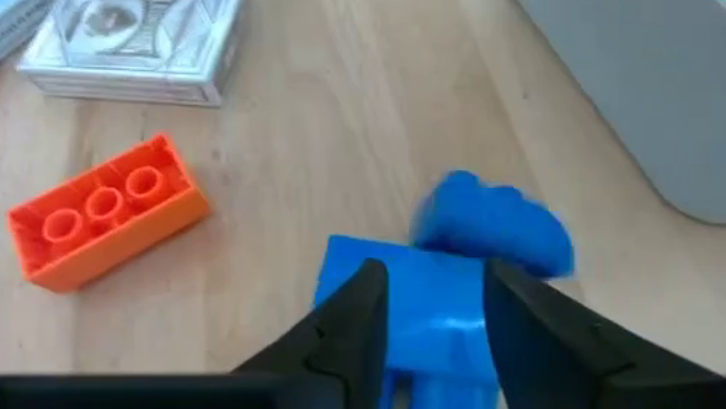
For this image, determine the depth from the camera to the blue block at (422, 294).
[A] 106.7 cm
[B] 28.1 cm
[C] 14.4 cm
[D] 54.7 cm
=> [C]
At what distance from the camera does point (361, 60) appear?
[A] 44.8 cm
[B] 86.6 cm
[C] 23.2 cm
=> [C]
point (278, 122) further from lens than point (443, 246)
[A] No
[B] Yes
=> [B]
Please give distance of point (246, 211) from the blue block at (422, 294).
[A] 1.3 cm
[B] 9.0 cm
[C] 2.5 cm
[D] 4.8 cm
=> [B]
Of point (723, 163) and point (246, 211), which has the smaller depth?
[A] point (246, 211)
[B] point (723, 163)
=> [B]
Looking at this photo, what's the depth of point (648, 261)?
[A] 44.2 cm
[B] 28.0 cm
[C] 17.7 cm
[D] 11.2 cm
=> [C]
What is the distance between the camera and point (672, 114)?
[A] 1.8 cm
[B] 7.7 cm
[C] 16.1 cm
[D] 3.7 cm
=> [C]
